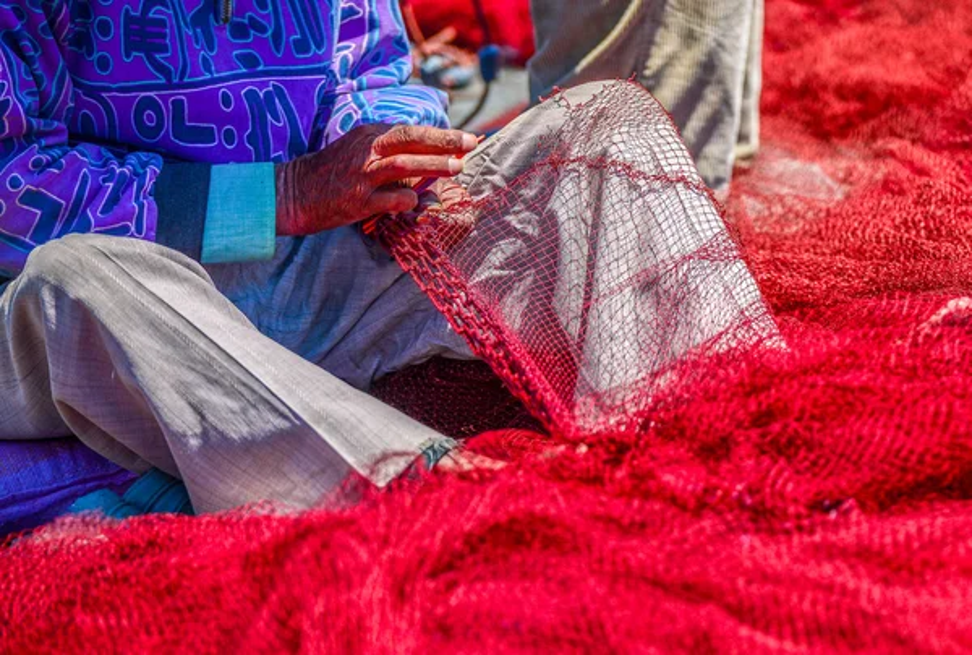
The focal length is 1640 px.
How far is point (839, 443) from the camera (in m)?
1.31
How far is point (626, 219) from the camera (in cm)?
155.9
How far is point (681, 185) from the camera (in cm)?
158.6
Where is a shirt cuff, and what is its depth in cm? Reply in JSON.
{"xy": [240, 214], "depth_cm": 157.9}
